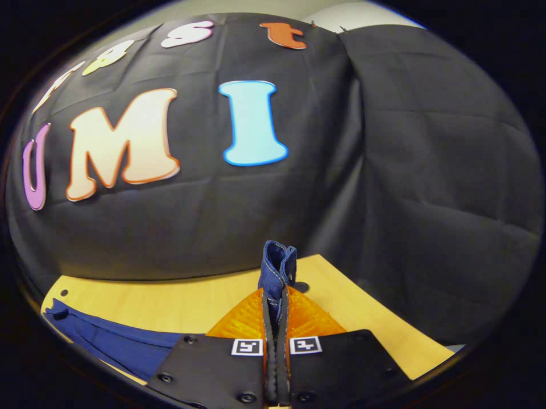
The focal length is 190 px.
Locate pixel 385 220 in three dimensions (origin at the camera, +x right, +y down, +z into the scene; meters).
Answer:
(0.420, 0.064, 0.582)

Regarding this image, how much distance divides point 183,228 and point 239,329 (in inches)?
18.38

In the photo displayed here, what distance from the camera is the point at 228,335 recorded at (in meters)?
0.07

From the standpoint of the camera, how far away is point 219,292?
1.499ft

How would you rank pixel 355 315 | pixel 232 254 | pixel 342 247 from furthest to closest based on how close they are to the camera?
pixel 342 247 → pixel 232 254 → pixel 355 315

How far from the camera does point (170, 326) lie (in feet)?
0.96

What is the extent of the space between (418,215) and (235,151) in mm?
619

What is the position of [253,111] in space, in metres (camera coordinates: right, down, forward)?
(-0.054, -0.300, 0.453)

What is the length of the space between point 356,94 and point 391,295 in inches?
37.10

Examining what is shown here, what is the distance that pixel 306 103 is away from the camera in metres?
0.50

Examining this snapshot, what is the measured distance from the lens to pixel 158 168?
1.301ft

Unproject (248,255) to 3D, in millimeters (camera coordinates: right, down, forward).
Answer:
(-84, 196, 586)

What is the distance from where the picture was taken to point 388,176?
21.74 inches

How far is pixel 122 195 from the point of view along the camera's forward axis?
0.37 meters

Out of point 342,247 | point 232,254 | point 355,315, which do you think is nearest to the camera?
point 355,315

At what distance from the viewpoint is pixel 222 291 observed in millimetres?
461

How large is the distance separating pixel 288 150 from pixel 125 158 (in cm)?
47.0

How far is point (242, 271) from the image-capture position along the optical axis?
568 mm

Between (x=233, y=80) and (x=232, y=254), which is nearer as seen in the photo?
(x=233, y=80)

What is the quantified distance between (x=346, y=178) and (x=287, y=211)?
269mm

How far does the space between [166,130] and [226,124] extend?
0.16 meters

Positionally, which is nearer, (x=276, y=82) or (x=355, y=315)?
(x=355, y=315)
